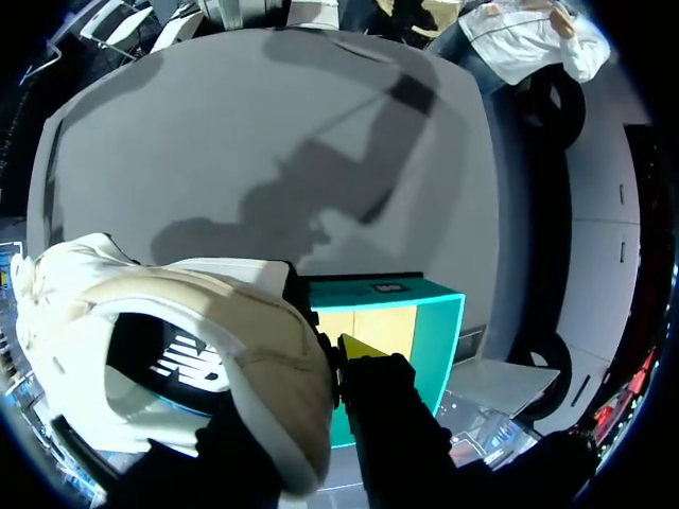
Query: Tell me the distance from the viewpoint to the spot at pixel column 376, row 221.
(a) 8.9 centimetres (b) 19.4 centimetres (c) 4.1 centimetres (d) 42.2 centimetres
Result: (d)
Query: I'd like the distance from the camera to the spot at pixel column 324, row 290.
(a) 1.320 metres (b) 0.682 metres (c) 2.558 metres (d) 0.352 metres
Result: (d)
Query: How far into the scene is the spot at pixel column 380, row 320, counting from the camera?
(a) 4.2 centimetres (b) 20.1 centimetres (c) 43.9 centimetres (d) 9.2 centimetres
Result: (c)
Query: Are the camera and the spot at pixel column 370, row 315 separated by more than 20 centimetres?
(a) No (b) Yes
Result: (b)
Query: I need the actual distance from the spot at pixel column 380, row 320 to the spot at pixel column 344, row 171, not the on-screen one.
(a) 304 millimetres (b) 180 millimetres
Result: (a)
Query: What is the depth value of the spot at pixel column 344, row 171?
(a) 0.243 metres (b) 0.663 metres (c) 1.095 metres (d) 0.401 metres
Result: (d)
